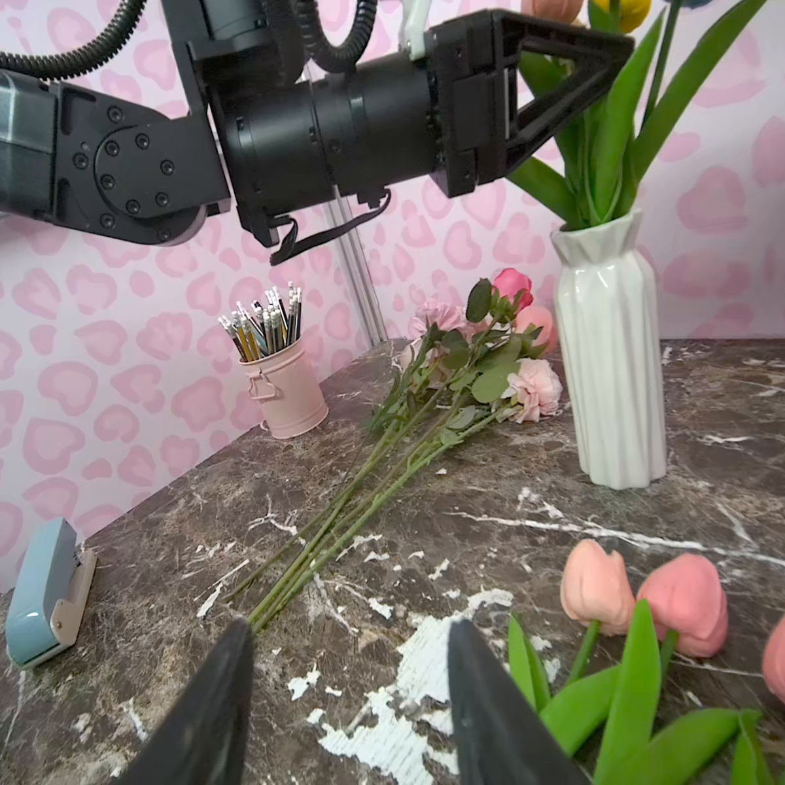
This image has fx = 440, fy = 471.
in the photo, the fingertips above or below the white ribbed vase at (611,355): below
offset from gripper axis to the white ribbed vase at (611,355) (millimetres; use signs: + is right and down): (173, 20)
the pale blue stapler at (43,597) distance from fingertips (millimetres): 415
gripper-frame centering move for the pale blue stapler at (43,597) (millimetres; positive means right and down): (-271, 236)
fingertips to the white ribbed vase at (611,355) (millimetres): 272
